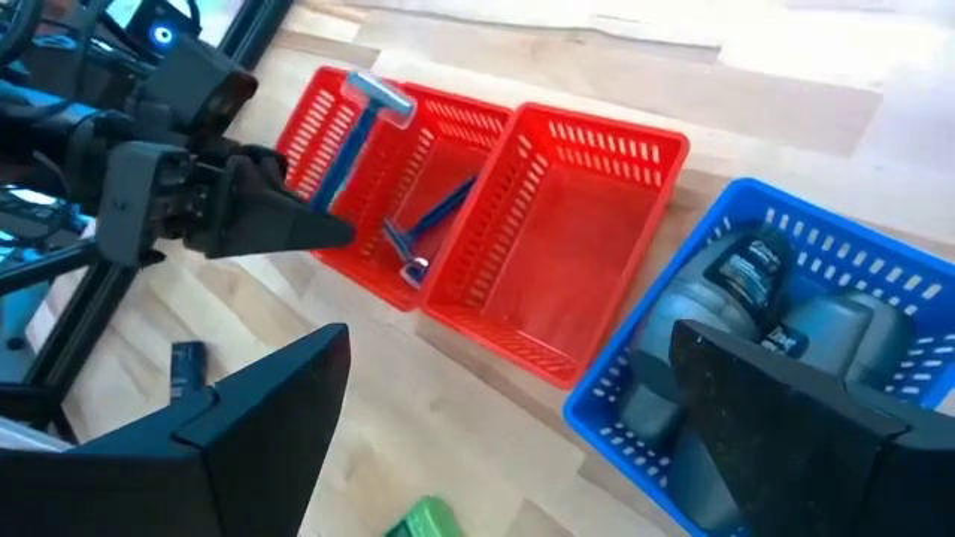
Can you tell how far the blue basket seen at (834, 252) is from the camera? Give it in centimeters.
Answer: 23.1 cm.
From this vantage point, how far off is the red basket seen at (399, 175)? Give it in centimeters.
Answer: 41.0 cm.
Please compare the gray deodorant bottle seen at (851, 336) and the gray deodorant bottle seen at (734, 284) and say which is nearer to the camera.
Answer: The gray deodorant bottle seen at (851, 336).
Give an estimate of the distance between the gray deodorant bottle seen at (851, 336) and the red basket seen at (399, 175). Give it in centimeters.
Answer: 32.4 cm.
